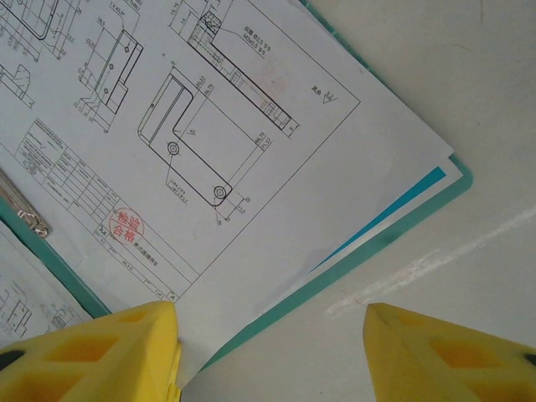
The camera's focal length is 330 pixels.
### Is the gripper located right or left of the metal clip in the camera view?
right

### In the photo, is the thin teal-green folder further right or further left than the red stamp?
left

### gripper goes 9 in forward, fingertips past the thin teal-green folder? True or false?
true

